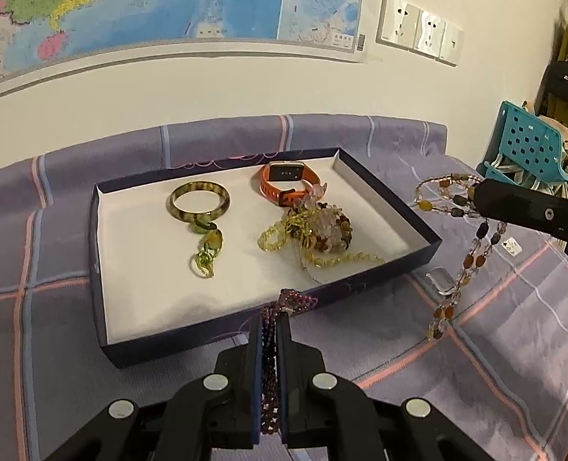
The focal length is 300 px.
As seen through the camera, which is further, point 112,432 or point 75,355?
point 75,355

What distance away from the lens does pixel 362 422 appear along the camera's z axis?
2.38 inches

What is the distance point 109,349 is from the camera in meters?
0.146

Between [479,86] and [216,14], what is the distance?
0.665m

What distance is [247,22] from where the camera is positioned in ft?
1.028

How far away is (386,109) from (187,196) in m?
0.407

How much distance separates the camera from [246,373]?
0.271ft

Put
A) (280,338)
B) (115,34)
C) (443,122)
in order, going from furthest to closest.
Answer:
(443,122)
(115,34)
(280,338)

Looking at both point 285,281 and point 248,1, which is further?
point 248,1

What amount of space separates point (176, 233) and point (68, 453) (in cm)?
23.5

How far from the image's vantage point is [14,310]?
0.547 feet

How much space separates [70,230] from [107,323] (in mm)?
127

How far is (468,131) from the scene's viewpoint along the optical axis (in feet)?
2.228

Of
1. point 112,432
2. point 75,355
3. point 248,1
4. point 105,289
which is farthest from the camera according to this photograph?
point 248,1

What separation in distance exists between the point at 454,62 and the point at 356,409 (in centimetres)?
69.2

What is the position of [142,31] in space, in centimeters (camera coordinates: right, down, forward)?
(-15.6, -23.4, 26.3)

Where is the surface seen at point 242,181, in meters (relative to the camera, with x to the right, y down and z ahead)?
(-0.047, -0.056, 0.339)

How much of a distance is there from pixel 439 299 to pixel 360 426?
0.230m

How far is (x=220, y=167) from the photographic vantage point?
1.063ft

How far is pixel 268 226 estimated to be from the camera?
11.46 inches

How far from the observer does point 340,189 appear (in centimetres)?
36.3

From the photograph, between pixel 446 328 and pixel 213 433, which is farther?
pixel 446 328

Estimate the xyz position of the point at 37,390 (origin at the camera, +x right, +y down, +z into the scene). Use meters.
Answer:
(-0.167, 0.106, 0.131)
